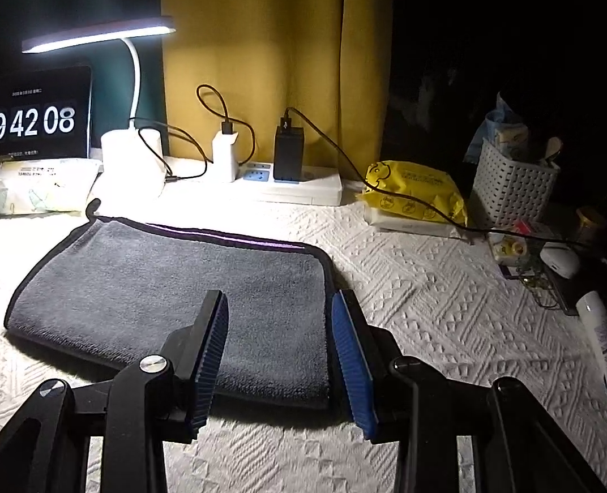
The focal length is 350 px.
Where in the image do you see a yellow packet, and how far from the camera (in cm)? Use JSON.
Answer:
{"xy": [415, 191], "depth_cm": 40.0}

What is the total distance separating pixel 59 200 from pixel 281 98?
0.331 metres

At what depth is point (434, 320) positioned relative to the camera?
0.318 metres

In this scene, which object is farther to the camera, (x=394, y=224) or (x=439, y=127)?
(x=439, y=127)

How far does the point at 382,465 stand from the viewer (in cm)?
20.4

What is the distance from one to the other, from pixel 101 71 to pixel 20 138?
0.177 meters

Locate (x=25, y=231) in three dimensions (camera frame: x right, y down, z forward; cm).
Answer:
(-35.1, -0.9, 34.1)

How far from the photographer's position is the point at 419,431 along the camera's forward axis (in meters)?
0.061

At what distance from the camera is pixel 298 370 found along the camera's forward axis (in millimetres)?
243

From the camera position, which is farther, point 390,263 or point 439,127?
point 439,127

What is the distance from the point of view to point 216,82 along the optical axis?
0.440 m

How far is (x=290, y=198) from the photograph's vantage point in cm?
46.6

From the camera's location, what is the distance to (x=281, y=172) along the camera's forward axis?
45.7 centimetres

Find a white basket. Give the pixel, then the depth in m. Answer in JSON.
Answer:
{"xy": [517, 182], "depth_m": 0.388}

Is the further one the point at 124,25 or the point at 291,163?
the point at 291,163

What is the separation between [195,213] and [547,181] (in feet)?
1.544

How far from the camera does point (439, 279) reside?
365 millimetres

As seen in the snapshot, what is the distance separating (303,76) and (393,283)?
289mm

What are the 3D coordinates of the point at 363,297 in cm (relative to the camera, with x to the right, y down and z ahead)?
(6.0, 5.1, 34.0)
